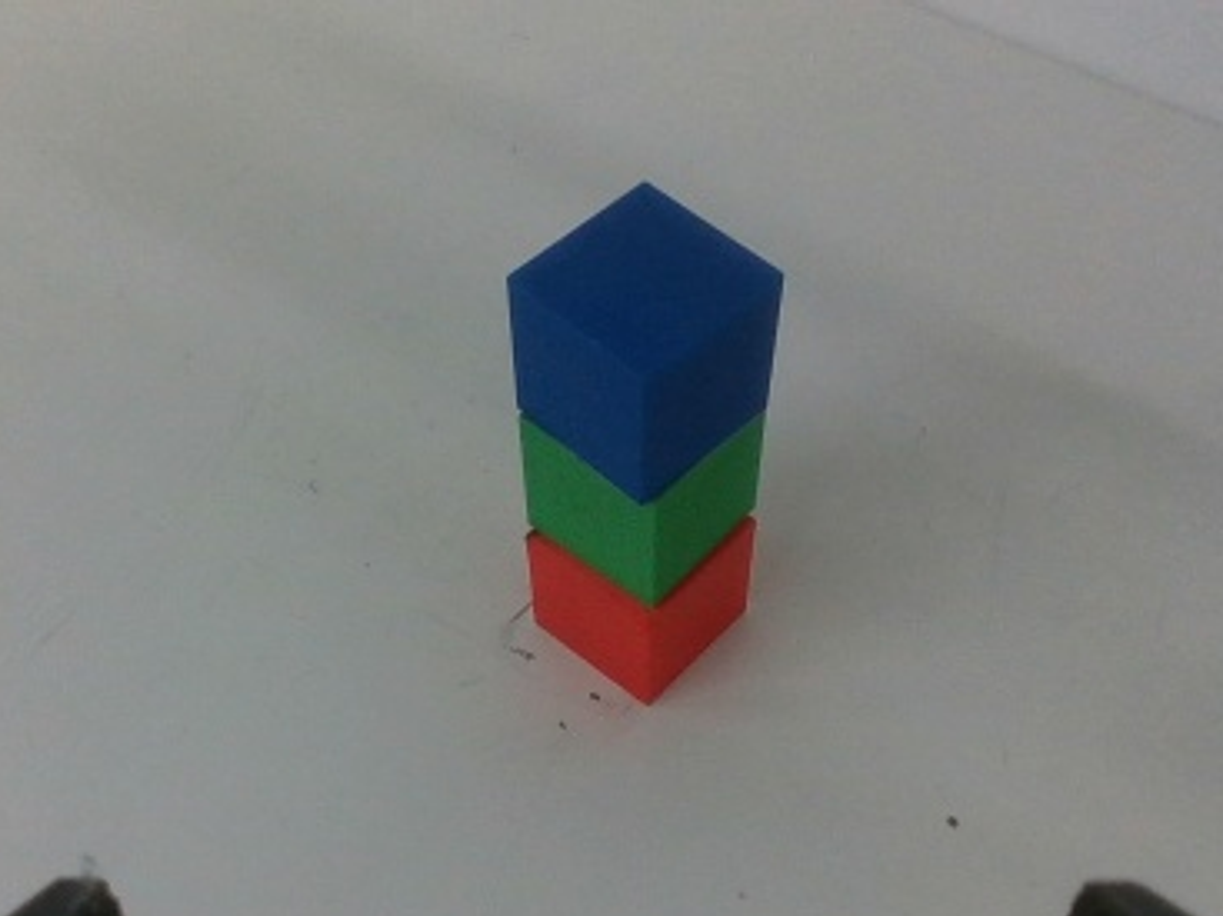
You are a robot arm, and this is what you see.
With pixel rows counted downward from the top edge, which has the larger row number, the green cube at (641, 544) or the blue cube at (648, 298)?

the green cube

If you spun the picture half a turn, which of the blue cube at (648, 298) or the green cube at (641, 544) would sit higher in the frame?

the green cube

